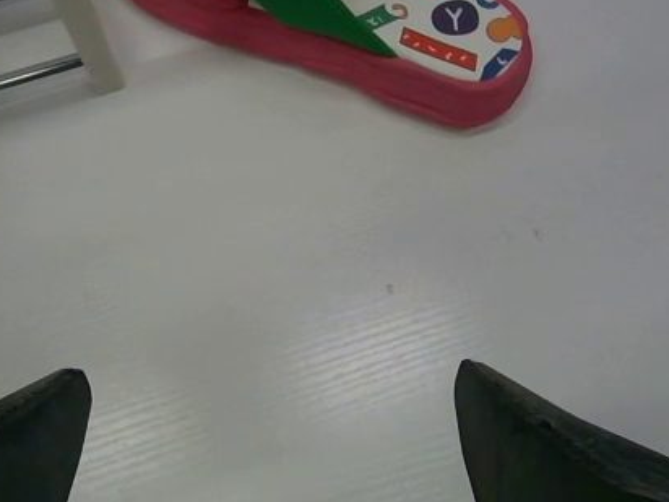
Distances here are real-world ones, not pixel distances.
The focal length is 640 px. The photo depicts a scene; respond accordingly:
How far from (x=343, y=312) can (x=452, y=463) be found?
0.319 feet

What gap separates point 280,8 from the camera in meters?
0.349

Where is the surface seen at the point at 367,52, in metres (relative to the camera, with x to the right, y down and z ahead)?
(0.018, -0.109, 0.364)

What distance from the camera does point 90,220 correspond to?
0.358 m

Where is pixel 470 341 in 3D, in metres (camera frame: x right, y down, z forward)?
(0.073, 0.050, 0.351)

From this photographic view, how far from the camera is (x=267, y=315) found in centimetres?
34.7

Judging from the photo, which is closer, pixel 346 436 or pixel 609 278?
pixel 346 436

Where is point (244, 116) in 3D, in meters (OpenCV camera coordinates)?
(-0.054, -0.080, 0.386)

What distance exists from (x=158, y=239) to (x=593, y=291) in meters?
0.245

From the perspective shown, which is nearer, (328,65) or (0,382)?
(0,382)

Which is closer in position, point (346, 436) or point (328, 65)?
point (346, 436)

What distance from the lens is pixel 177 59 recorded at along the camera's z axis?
396 mm

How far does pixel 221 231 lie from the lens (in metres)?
0.361

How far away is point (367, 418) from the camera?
1.094 feet

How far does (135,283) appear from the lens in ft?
1.141

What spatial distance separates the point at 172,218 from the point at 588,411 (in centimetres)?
25.0

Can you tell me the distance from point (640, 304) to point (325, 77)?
0.224 m

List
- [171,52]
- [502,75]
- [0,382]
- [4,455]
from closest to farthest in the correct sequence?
[4,455], [0,382], [502,75], [171,52]

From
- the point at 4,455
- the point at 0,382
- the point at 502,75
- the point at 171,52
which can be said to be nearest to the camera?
the point at 4,455

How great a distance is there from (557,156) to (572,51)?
0.075m

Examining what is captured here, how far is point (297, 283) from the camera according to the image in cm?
35.5

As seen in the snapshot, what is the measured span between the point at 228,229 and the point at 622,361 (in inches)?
8.98

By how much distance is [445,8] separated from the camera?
1.228 feet
